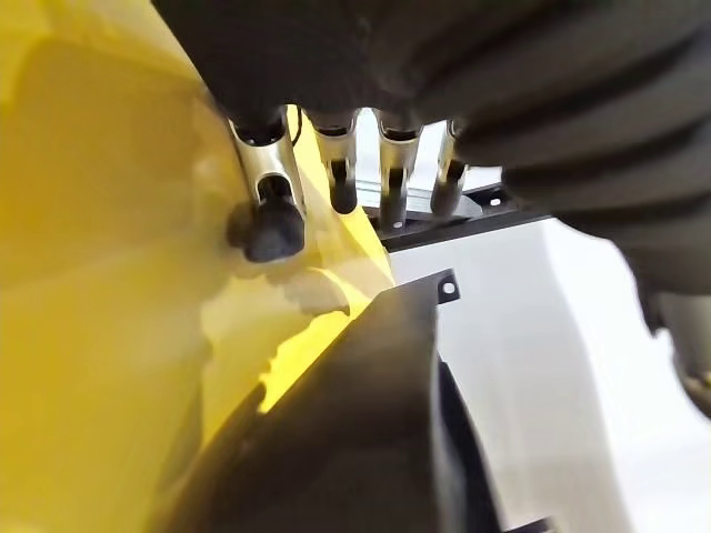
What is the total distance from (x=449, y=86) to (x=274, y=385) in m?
0.11

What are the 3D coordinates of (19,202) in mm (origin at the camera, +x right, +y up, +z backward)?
(-64, 16, -64)

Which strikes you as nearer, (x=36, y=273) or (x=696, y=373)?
(x=36, y=273)

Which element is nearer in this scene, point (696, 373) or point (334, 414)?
point (334, 414)

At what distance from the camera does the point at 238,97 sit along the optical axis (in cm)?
8.6

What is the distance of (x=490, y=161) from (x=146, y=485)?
10.7 cm

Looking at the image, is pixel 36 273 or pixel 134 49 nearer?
pixel 36 273

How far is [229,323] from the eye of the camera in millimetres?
114

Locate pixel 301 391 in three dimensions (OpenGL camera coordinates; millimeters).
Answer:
(-19, -32, -106)

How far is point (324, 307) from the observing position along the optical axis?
0.17m

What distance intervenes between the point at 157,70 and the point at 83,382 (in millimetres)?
85

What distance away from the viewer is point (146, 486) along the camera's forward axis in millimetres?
82

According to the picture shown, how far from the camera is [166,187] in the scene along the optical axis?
0.10m

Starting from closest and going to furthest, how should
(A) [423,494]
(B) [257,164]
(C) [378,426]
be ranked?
1. (A) [423,494]
2. (C) [378,426]
3. (B) [257,164]

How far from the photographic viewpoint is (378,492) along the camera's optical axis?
0.07 meters

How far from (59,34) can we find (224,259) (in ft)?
0.21

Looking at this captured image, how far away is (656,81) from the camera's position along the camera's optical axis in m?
0.06

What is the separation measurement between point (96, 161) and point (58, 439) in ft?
0.19

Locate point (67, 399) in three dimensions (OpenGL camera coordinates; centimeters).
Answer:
(-6.0, -2.3, -7.0)

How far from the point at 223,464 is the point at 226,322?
4.1 centimetres

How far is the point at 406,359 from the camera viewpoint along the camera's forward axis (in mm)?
99

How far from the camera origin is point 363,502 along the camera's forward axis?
0.220 ft

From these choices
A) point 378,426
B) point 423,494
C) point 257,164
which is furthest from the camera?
point 257,164
